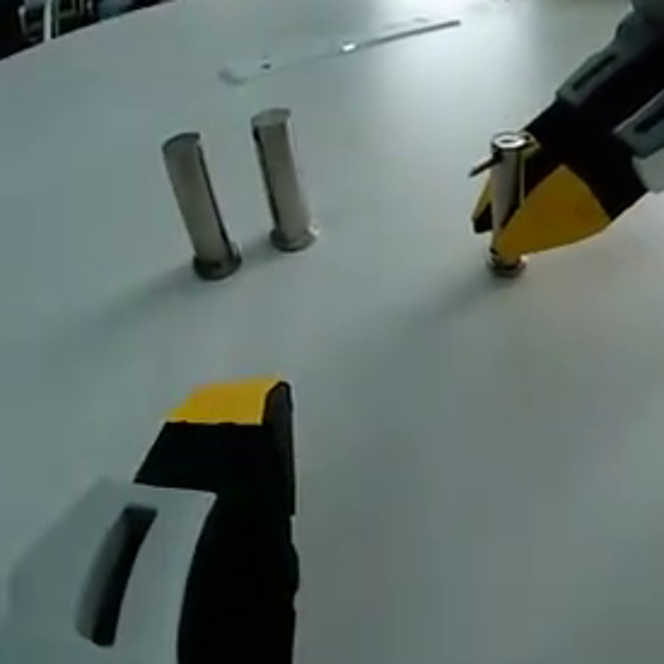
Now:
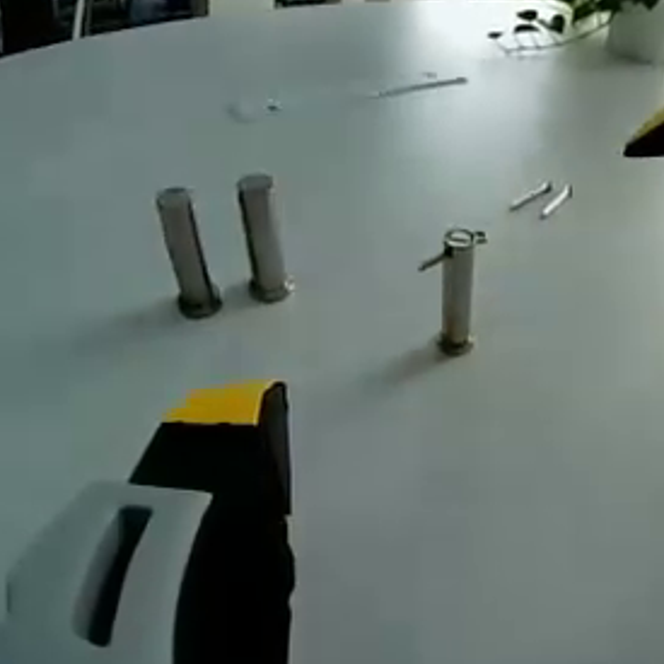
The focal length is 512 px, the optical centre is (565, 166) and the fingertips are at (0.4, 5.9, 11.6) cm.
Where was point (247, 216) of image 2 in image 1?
[265, 157]
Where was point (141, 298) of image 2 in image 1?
[152, 268]
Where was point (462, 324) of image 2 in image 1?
[514, 241]
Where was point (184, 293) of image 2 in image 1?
[200, 254]
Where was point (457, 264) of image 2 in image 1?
[507, 167]
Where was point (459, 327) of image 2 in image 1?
[511, 245]
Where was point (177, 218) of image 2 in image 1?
[187, 167]
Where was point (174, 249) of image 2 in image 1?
[186, 205]
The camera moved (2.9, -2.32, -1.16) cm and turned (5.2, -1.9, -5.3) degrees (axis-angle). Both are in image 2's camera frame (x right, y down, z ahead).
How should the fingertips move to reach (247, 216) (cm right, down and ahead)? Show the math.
Match in image 1: (265, 157)
Lens distortion: too large to triangulate
Estimated depth ≈ 21.1 cm
Right of the camera ≈ -15.3 cm
Down from the camera ≈ 2.4 cm
From the fingertips = (right, down, depth) - fingertips = (-15.3, 2.4, 21.1) - (0.4, 5.9, 11.6) = (-15.7, -3.5, 9.5) cm
Would closing now pinch that exact spot? no
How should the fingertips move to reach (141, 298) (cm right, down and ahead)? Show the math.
Match in image 1: (152, 268)
Lens distortion: too large to triangulate
Estimated depth ≈ 19.9 cm
Right of the camera ≈ -23.1 cm
Down from the camera ≈ 7.2 cm
From the fingertips = (right, down, depth) - fingertips = (-23.1, 7.2, 19.9) - (0.4, 5.9, 11.6) = (-23.5, 1.3, 8.3) cm
Would closing now pinch that exact spot? no
